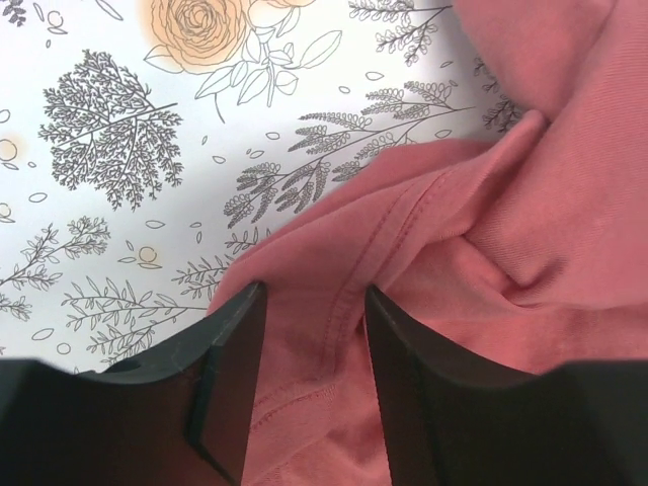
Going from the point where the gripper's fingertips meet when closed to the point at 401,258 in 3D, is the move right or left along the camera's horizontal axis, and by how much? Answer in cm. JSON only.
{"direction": "right", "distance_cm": 3.0}

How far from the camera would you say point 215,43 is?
0.157 meters

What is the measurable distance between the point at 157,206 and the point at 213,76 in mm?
59

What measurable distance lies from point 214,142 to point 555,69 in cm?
12.3

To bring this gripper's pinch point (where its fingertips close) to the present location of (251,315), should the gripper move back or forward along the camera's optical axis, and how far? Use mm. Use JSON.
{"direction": "back", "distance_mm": 26}

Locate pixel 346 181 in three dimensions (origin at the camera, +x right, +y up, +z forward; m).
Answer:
(0.013, 0.027, 0.167)

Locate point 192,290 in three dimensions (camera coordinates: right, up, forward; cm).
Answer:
(-5.5, -1.9, 17.7)

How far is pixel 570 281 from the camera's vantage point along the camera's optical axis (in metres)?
0.121

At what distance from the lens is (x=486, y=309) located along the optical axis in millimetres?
133

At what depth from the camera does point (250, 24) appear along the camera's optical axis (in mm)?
156

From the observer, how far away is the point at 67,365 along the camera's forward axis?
185mm

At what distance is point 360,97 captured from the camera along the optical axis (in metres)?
0.161

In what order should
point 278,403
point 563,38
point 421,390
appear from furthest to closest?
point 278,403 → point 563,38 → point 421,390

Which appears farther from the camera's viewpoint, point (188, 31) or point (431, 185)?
point (188, 31)

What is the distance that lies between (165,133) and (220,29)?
0.153ft

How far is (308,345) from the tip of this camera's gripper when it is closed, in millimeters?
21

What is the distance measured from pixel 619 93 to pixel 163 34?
157 mm

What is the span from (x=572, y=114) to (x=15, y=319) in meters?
0.232

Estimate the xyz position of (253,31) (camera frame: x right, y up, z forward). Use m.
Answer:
(-0.025, 0.085, 0.156)

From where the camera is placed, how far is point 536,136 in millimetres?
119

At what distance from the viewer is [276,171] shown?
16.7cm

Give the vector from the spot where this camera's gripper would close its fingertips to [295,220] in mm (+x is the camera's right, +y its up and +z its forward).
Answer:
(-8, 29, 21)

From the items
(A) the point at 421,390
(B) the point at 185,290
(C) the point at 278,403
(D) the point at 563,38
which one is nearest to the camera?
(A) the point at 421,390

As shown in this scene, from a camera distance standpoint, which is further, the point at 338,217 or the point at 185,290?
the point at 185,290

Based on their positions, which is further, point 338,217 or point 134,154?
point 134,154

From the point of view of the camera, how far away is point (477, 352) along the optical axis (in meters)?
0.166

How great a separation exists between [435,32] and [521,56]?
47mm
